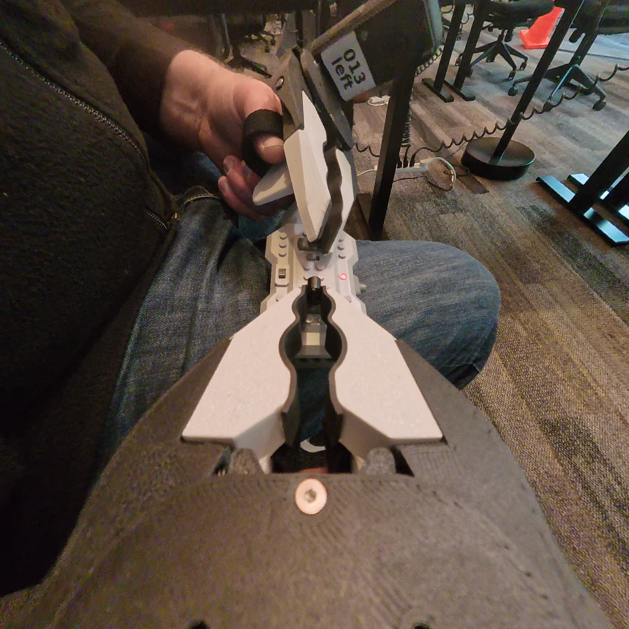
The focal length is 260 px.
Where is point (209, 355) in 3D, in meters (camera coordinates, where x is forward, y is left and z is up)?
(0.087, 0.035, -0.013)

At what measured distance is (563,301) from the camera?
1.017 meters

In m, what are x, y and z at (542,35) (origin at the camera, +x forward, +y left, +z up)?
(3.001, -2.587, 3.176)

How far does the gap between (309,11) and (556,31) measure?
158.4 cm

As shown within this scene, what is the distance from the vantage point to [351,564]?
42 millimetres

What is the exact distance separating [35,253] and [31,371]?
2.10 inches

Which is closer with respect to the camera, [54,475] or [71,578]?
[71,578]

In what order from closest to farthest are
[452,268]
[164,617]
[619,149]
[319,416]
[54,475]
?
[164,617], [54,475], [319,416], [452,268], [619,149]

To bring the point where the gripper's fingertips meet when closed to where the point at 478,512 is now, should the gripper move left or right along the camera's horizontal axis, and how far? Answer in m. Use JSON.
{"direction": "right", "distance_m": 0.029}

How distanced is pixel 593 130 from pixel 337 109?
2.784 m

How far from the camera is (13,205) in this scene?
0.099 meters

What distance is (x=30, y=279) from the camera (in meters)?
0.107

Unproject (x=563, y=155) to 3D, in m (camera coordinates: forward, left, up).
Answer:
(1.667, -1.574, 1.003)

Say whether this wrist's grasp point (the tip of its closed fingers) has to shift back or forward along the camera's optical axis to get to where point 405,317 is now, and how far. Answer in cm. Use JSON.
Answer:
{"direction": "forward", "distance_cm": 4.8}

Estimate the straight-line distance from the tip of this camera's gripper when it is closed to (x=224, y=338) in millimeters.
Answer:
66

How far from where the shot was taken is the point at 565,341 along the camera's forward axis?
3.018 ft

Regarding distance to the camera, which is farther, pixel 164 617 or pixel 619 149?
pixel 619 149

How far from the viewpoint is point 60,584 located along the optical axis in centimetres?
4.2

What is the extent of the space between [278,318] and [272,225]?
18.5 cm

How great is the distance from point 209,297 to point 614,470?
1.092m

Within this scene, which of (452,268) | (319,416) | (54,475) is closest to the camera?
(54,475)

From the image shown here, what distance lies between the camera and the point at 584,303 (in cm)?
101.1

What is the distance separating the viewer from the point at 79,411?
0.135 metres

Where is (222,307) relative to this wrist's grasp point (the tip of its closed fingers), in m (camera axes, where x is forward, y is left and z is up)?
(0.026, 0.062, -0.010)

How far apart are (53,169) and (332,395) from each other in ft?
0.473

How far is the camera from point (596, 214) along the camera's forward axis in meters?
1.269

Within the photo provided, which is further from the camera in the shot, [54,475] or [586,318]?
[586,318]
